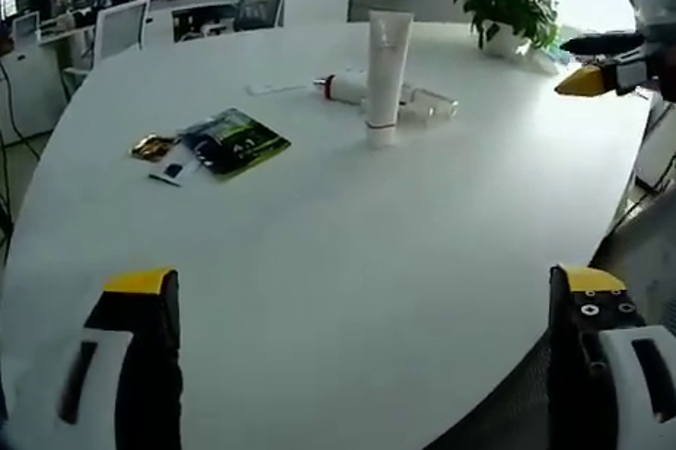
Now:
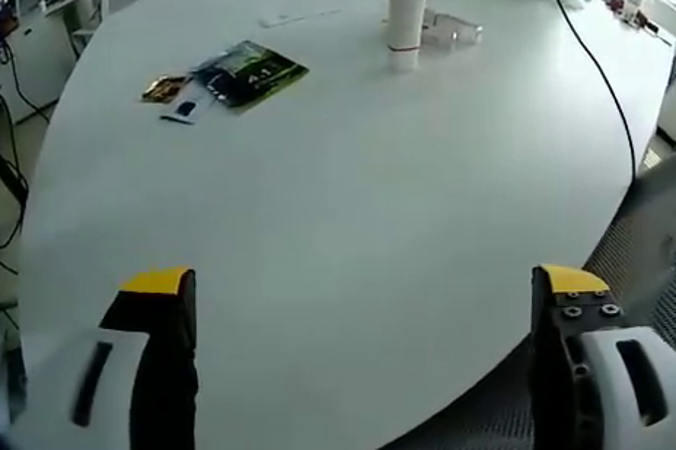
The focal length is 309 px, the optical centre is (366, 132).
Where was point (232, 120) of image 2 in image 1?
[217, 186]
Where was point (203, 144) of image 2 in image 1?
[189, 207]
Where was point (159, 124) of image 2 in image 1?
[147, 182]
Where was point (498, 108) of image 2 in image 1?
[471, 181]
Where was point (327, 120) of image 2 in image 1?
[307, 192]
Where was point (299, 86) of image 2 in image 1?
[281, 158]
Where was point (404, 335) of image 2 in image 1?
[377, 390]
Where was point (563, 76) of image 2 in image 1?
[535, 145]
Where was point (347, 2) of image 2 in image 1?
[330, 74]
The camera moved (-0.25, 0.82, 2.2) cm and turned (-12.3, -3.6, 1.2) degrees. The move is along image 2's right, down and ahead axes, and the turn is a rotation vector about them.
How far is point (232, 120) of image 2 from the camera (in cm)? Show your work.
In image 1: (217, 186)
Lens distortion: too large to triangulate
Depth ≈ 32.2 cm
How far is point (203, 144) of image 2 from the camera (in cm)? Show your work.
In image 1: (189, 207)
Lens distortion: too large to triangulate
Depth ≈ 29.3 cm
